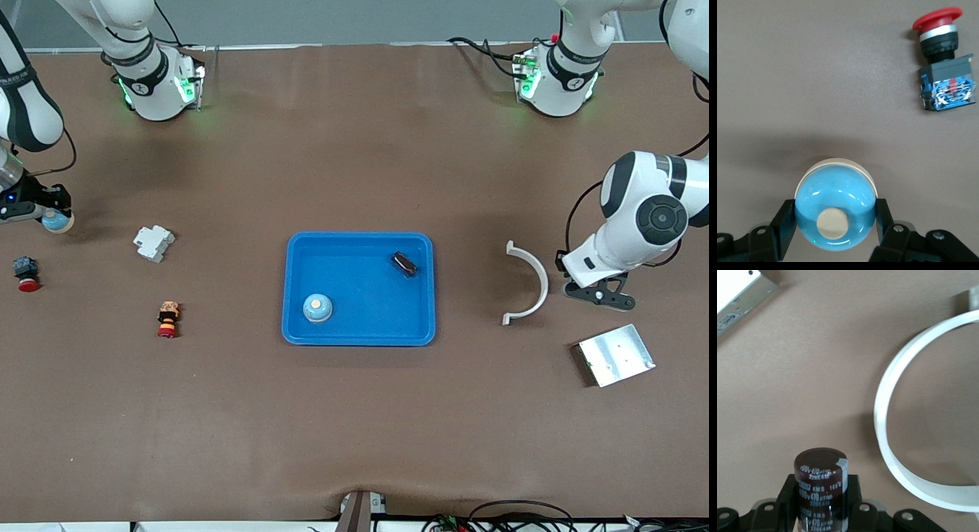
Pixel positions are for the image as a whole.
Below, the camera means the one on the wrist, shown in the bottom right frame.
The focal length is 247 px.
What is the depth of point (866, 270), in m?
0.188
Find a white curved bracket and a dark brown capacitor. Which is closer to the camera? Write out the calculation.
White curved bracket: pixel (882, 408), depth ≈ 19.0 cm
Dark brown capacitor: pixel (820, 494), depth ≈ 12.6 cm
Compare the depths: 12.6 < 19.0
Answer: dark brown capacitor
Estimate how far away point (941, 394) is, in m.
0.209
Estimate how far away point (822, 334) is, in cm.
20.3
